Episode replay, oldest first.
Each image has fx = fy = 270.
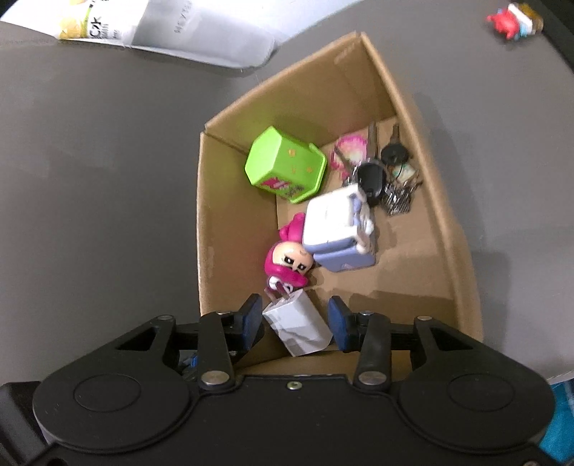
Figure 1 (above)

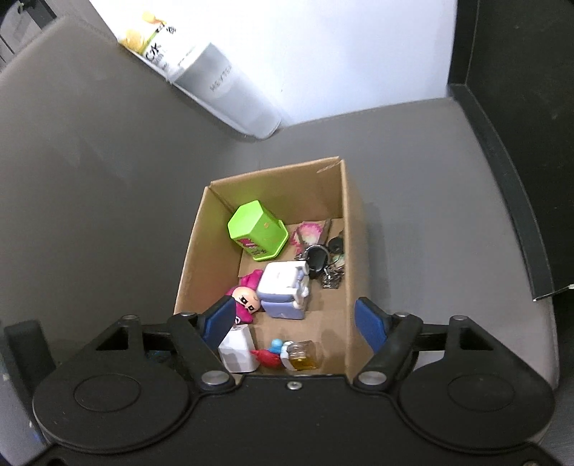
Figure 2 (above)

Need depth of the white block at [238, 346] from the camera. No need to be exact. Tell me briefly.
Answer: 241 mm from the camera.
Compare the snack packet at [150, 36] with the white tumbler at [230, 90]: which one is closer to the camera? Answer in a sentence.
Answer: The snack packet is nearer the lens.
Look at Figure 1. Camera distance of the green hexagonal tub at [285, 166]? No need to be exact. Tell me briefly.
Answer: Looks like 196 mm.
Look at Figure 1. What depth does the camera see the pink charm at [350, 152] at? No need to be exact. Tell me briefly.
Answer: 210 mm, roughly.
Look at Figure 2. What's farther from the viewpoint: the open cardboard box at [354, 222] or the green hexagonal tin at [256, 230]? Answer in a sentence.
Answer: It would be the green hexagonal tin.
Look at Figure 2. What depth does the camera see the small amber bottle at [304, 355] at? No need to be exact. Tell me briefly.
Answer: 213 mm, roughly.
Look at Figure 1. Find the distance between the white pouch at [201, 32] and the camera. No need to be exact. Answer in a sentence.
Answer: That's 229 mm.
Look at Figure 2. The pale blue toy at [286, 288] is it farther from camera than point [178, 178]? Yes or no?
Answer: No
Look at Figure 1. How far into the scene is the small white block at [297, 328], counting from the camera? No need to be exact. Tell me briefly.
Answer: Looks like 186 mm.
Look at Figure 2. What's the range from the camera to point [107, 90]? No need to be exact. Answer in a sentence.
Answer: It's 231 mm away.
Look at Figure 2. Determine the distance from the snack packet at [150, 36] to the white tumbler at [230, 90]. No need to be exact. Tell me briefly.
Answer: Roughly 144 mm in a straight line.
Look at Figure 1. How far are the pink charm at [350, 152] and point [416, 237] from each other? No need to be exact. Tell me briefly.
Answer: Looks like 89 mm.
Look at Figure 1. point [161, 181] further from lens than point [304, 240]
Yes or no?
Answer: Yes
